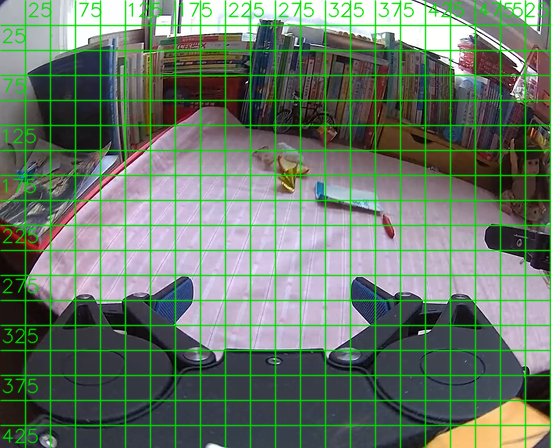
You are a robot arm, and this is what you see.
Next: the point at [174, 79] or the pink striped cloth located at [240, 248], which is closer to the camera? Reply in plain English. The pink striped cloth located at [240, 248] sits closer.
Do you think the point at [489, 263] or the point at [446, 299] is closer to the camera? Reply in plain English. The point at [446, 299] is closer to the camera.
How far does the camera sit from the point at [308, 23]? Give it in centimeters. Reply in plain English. Around 69.7 cm.
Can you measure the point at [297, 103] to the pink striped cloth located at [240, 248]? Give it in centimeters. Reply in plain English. roughly 46.1 cm
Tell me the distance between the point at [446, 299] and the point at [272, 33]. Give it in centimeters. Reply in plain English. 63.6 cm
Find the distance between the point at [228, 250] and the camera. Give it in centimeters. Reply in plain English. Estimated at 32.1 cm.
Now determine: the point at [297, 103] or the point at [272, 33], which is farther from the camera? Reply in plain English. The point at [297, 103] is the farther one.
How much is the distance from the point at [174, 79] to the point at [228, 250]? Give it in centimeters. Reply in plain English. The distance is about 51.1 cm.
